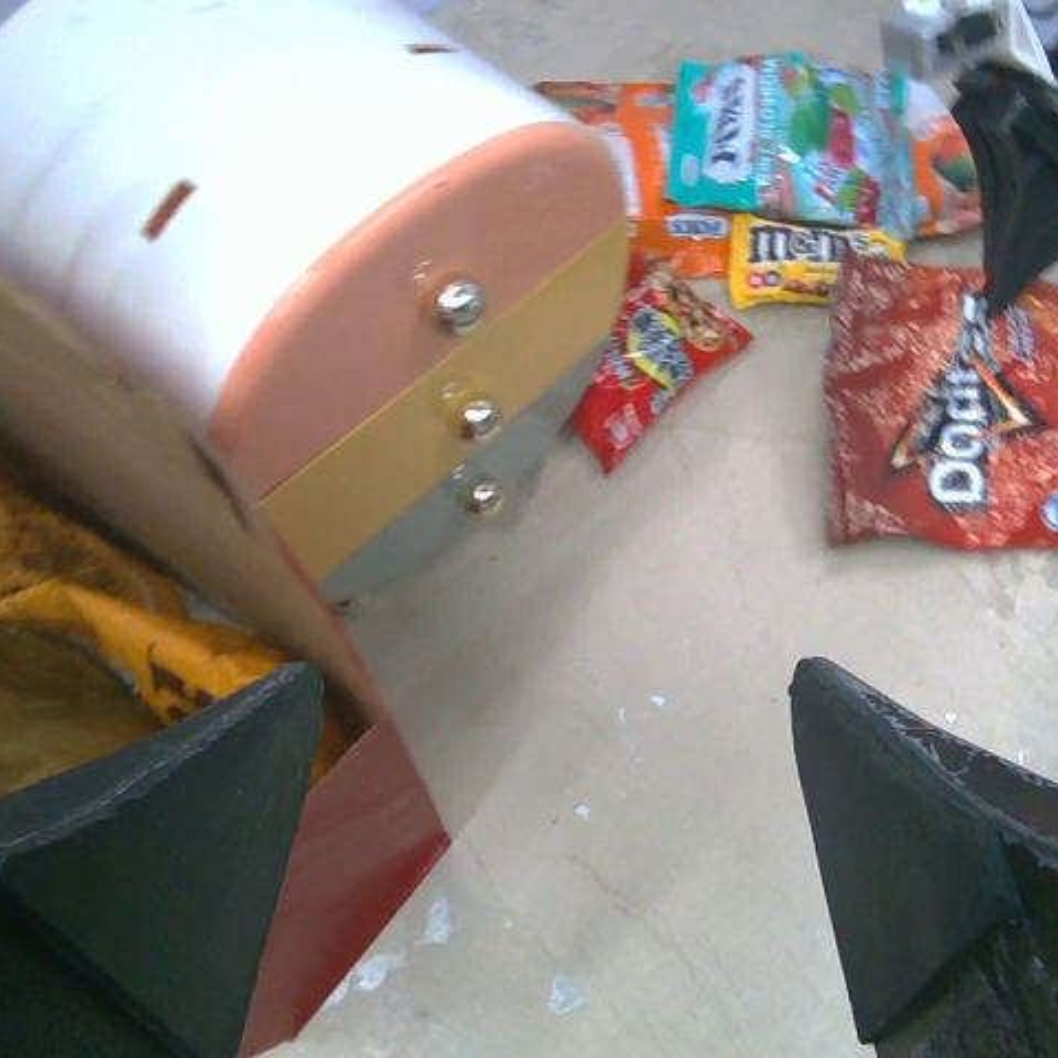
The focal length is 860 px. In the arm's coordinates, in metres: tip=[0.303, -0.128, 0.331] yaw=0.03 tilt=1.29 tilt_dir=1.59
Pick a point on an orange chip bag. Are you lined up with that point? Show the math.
Orange chip bag: pixel (18, 587)
Going straight down, the gripper lands at: (546, 860)
Gap right in the image ≈ -0.212 m
Gap up in the image ≈ 0.087 m
Image right, in the arm's axes = (cos(yaw), sin(yaw)) = (cos(0.03), sin(0.03)) = (1.000, 0.030)
Image up, in the arm's axes = (-sin(yaw), cos(yaw)) = (-0.030, 1.000)
Move = gap right × image right + gap up × image up = -0.212 × (1.000, 0.030) + 0.087 × (-0.030, 1.000) = (-0.215, 0.081) m
Target = tip + move = (0.303, -0.128) + (-0.215, 0.081) = (0.088, -0.047) m
Distance to move = √((-0.215)² + 0.081²) = 0.230 m
Lined up (within 0.02 m)? 0.230 ≥ 0.02, so no
